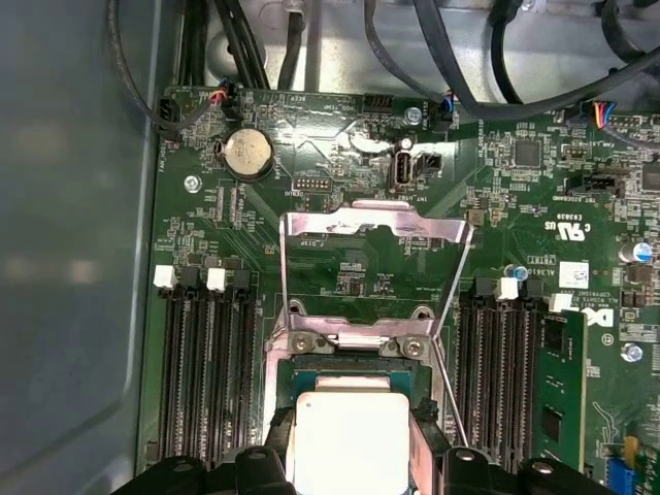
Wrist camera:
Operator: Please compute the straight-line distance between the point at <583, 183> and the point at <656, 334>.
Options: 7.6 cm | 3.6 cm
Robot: 7.6 cm
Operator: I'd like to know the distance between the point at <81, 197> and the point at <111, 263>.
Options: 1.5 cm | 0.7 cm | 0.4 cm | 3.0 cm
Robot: 3.0 cm
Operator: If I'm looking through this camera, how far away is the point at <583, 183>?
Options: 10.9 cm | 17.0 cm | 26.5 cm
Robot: 17.0 cm
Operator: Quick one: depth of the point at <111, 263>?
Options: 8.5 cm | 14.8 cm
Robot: 14.8 cm
